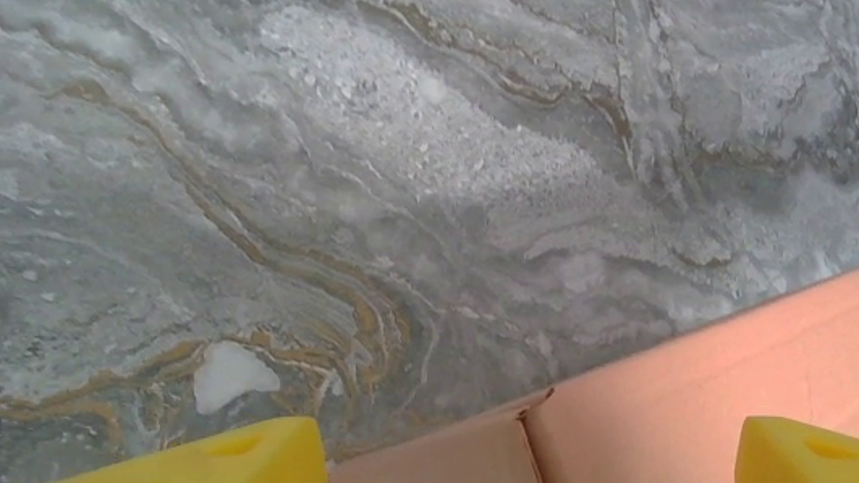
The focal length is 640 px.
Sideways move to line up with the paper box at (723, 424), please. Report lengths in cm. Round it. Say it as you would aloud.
Right four centimetres
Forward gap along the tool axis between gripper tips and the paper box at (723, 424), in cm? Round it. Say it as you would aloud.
Three centimetres
